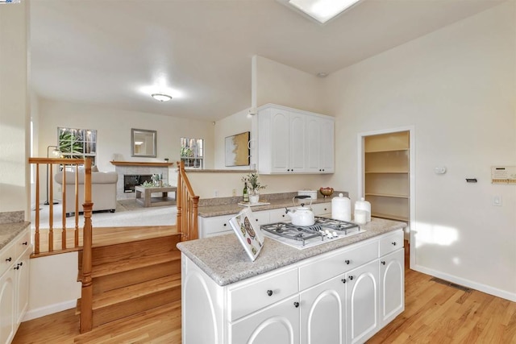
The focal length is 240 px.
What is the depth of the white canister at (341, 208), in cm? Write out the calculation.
Opposite edges: (341, 192), (341, 220)
True size ≈ 24.6 cm
Size in the image = 220 − 192 = 28 px
Distance from the camera = focal length × true size ÷ size in the image = 240 × 24.6 ÷ 28 = 210.9 cm
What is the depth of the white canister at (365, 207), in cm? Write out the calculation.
Opposite edges: (354, 203), (370, 219)
True size ≈ 19.8 cm
Size in the image = √((370 − 354)² + (219 − 203)²) = 23 px
Distance from the camera = focal length × true size ÷ size in the image = 240 × 19.8 ÷ 23 = 206.6 cm
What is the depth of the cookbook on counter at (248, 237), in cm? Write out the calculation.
Opposite edges: (237, 213), (259, 254)
True size ≈ 25.9 cm
Size in the image = √((259 − 237)² + (254 − 213)²) = 47 px
Distance from the camera = focal length × true size ÷ size in the image = 240 × 25.9 ÷ 47 = 132.3 cm
